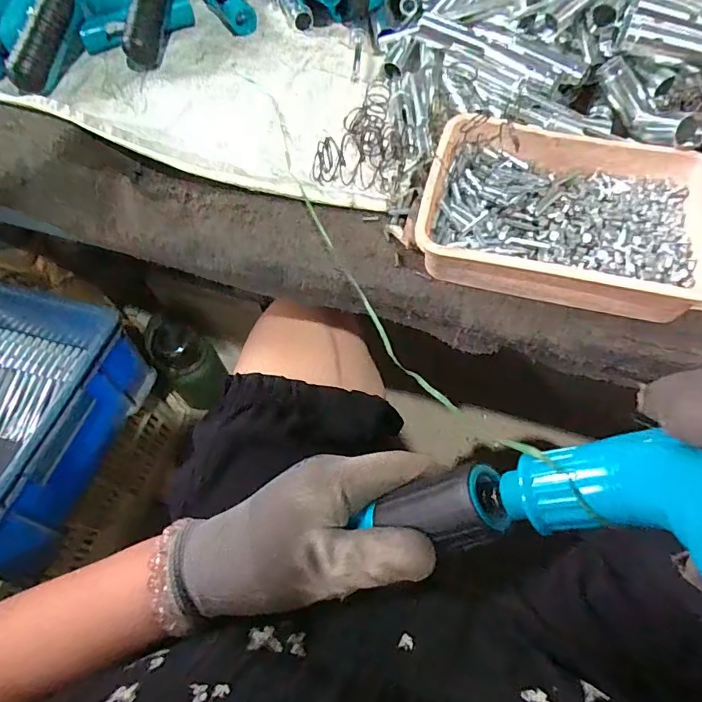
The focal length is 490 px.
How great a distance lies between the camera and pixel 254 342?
50.6 centimetres

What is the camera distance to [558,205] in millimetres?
376

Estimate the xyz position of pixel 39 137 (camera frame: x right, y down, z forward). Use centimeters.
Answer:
(-25.1, -17.2, 39.0)

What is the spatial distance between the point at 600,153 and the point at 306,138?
0.244 m

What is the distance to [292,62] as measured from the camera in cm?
49.7

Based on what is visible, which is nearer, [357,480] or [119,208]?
[357,480]

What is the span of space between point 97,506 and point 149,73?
0.599 metres

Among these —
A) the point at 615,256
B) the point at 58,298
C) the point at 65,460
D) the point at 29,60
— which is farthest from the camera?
the point at 58,298

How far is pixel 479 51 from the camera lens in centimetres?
43.2

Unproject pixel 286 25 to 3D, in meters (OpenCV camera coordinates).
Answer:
(-0.071, -0.356, 0.527)

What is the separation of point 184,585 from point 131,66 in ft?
1.624

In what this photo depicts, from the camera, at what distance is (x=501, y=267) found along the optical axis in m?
0.337

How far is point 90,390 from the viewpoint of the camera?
55.2cm

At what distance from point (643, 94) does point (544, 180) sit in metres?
0.121

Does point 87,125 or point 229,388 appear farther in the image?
point 229,388

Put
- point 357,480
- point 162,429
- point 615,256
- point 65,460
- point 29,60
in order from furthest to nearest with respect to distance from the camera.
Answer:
point 162,429
point 65,460
point 29,60
point 615,256
point 357,480

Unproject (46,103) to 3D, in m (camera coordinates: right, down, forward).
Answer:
(-0.249, -0.202, 0.395)

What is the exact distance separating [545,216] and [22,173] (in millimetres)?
414

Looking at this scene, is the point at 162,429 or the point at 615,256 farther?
the point at 162,429

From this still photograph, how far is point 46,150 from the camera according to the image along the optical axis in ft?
1.272

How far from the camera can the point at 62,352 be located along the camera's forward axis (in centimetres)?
65.7

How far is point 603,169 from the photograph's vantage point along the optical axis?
15.05 inches

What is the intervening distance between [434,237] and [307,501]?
0.673 ft
